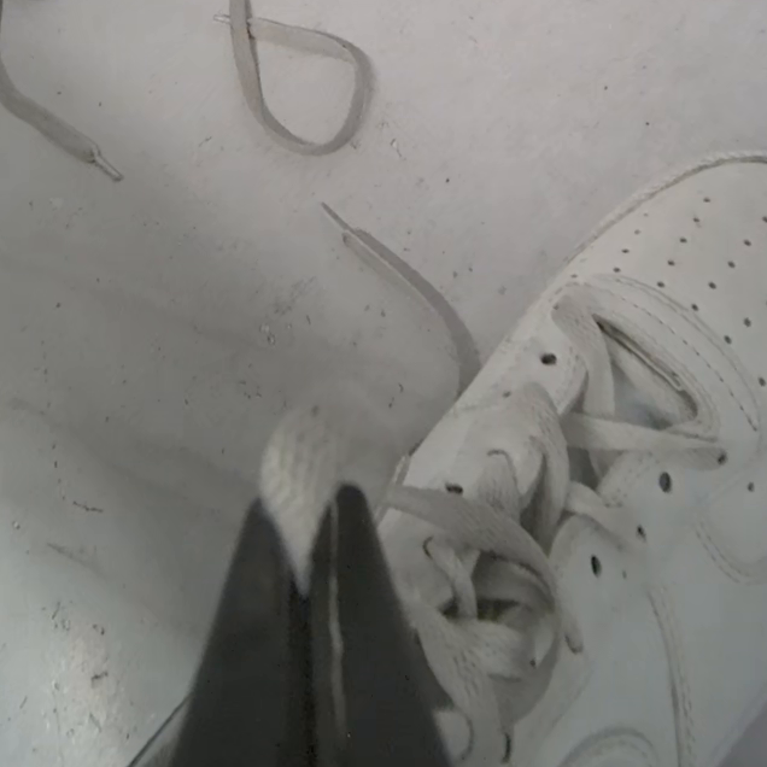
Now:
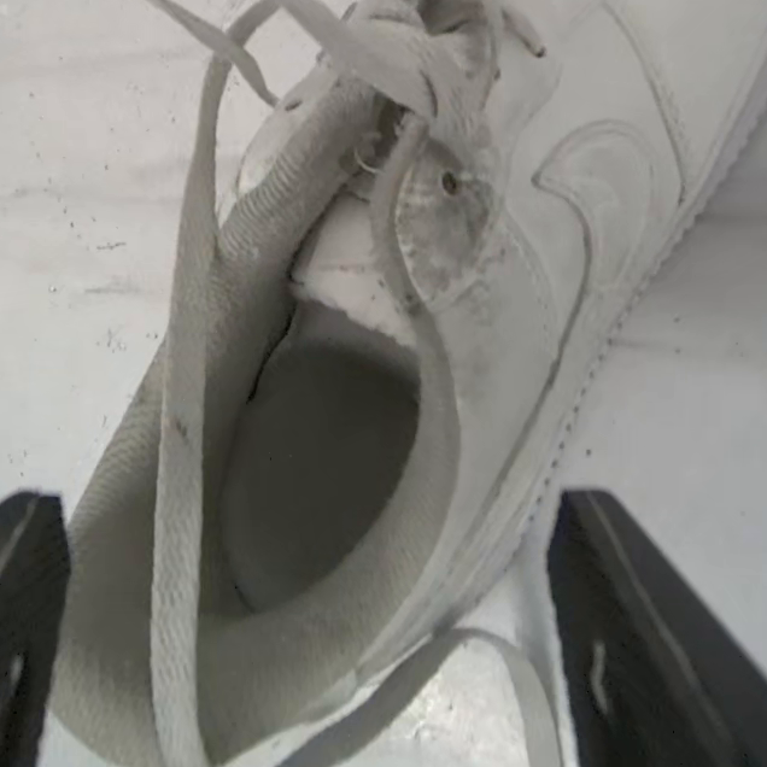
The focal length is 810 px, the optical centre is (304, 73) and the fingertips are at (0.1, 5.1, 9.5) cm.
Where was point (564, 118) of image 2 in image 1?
[584, 722]
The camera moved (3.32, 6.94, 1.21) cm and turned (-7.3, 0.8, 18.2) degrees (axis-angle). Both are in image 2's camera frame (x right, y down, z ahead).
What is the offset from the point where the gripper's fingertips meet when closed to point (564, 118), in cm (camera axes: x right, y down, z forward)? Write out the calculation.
Same point in image 1: (584, 722)
Lens distortion: small, but non-square pixels can throw off triangulation
Estimated depth ≈ 16.6 cm
Right of the camera = (x − centre x) × depth ÷ focal length = (564 − 304) × 16.6 ÷ 810 = 5.3 cm
Down from the camera = (y − centre y) × depth ÷ focal length = (118 − 73) × 16.6 ÷ 810 = 0.9 cm
Offset = (right, down, depth) − fingertips = (5.3, 0.9, 16.6) − (0.1, 5.1, 9.5) = (5.2, -4.2, 7.1) cm
Would the fingertips close on that exact spot? no
